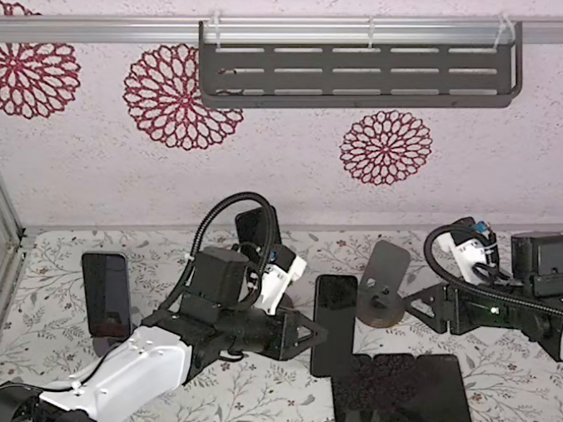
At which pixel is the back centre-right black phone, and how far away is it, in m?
(446, 408), 0.982 m
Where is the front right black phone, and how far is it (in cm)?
(445, 409), 98.1 cm
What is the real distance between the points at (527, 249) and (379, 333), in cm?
39.6
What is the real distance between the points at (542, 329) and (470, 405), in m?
0.350
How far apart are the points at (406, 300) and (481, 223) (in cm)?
14.7
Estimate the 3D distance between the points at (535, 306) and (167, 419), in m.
0.585
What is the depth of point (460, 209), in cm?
125.3
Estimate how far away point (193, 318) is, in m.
0.734
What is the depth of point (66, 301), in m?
1.132
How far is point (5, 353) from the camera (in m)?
1.060
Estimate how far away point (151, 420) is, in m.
0.974
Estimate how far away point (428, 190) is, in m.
1.224
